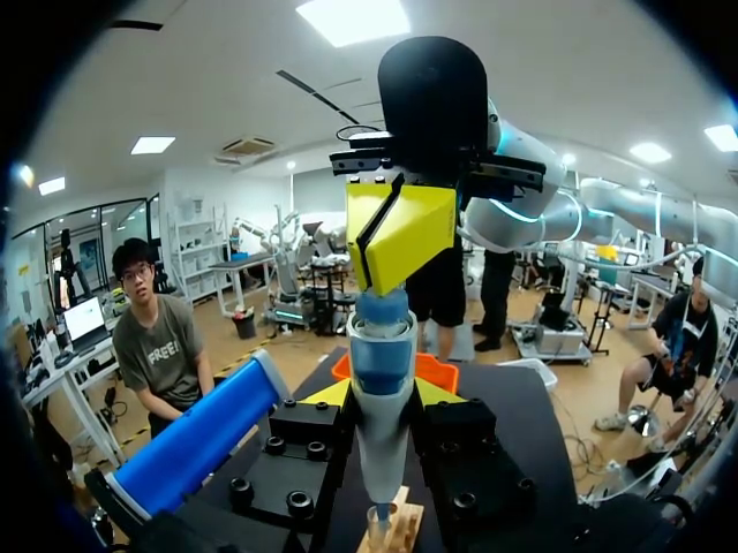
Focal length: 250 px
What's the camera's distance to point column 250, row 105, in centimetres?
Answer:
183.2 cm or so.
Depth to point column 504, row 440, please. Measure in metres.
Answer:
0.405 m from the camera.
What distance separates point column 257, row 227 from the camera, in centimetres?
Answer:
Its depth is about 249.8 cm.
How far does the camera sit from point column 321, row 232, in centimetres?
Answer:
Somewhere near 177.4 cm.
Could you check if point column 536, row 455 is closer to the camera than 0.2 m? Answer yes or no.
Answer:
no
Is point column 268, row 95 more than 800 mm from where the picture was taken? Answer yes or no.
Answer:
yes
